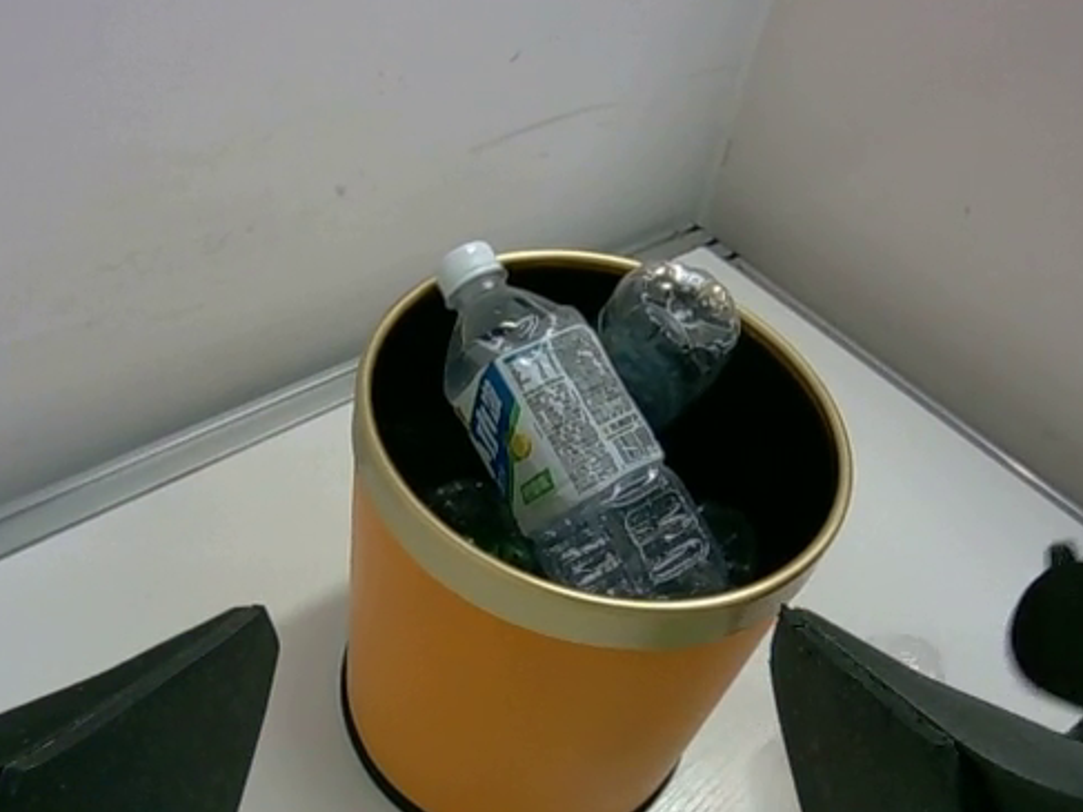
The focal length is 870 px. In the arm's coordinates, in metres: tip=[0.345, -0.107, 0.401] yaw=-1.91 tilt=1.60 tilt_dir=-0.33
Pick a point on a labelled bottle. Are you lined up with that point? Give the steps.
Labelled bottle: pixel (561, 439)
Where the gripper would land if it went straight down: below the image
Offset right in the image ≈ 0.029 m
Offset up in the image ≈ 0.186 m
Image right, in the arm's axes = (cos(yaw), sin(yaw)) = (cos(-1.91), sin(-1.91)) = (-0.333, -0.943)
Image up, in the arm's axes = (-sin(yaw), cos(yaw)) = (0.943, -0.333)
Move = offset right × image right + offset up × image up = 0.029 × (-0.333, -0.943) + 0.186 × (0.943, -0.333) = (0.166, -0.089) m
Goal = tip + move = (0.345, -0.107) + (0.166, -0.089) = (0.511, -0.196) m
Distance to move = √(0.166² + (-0.089)²) = 0.188 m
Lined up (within 0.02 m)? 0.188 ≥ 0.02, so no
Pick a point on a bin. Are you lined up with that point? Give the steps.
Bin: pixel (523, 713)
Where the gripper would land if it went straight down: below the image
Offset right in the image ≈ 0.025 m
Offset up in the image ≈ 0.109 m
Image right, in the arm's axes = (cos(yaw), sin(yaw)) = (cos(-1.91), sin(-1.91)) = (-0.333, -0.943)
Image up, in the arm's axes = (-sin(yaw), cos(yaw)) = (0.943, -0.333)
Move = offset right × image right + offset up × image up = 0.025 × (-0.333, -0.943) + 0.109 × (0.943, -0.333) = (0.094, -0.060) m
Goal = tip + move = (0.345, -0.107) + (0.094, -0.060) = (0.439, -0.167) m
Distance to move = √(0.094² + (-0.060)²) = 0.112 m
Lined up (within 0.02 m)? 0.112 ≥ 0.02, so no
